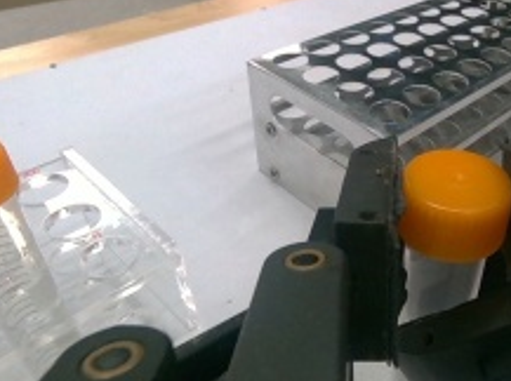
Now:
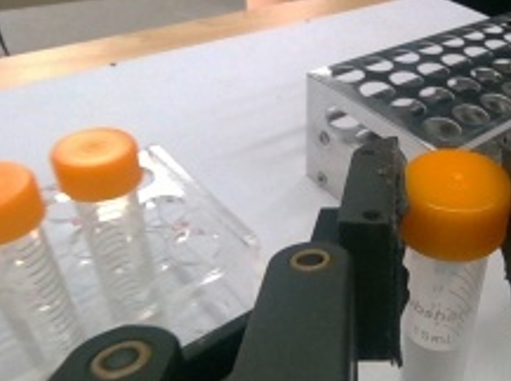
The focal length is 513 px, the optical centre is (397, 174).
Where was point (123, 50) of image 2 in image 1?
[67, 50]
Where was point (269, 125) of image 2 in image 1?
[220, 120]
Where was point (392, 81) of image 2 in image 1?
[337, 64]
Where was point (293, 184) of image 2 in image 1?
[244, 181]
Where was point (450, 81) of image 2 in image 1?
[403, 61]
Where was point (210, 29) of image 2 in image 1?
[162, 23]
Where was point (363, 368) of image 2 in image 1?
hidden
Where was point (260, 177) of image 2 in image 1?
[209, 176]
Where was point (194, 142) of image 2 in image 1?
[138, 143]
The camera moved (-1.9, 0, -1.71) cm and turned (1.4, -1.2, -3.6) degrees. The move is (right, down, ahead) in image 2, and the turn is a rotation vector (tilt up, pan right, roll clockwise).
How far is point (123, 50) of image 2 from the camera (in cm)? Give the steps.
Match in image 1: (67, 50)
Lens distortion: small
Without the rotation = (67, 50) rotated by (-1.4, 1.2, 3.6) degrees = (92, 45)
Parallax in x = 92 − 123 = -31 px
Pixels from centre = 92 − 397 = -305 px
Depth = (focal length × move right − pixels from centre × move ahead) / parallax = (513 × (-1.9) − (-305) × (-1.71)) / (-31) = (-974.7 − 521.55) / (-31) = -1496.25 / (-31) = 48.3 cm
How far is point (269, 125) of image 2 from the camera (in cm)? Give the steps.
Match in image 1: (220, 120)
Lens distortion: small
Without the rotation = (220, 120) rotated by (-1.4, 1.2, 3.6) degrees = (236, 122)
Parallax in x = 236 − 269 = -33 px
Pixels from centre = 236 − 397 = -161 px
Depth = (focal length × move right − pixels from centre × move ahead) / parallax = (513 × (-1.9) − (-161) × (-1.71)) / (-33) = (-974.7 − 275.31) / (-33) = -1250.01 / (-33) = 37.9 cm
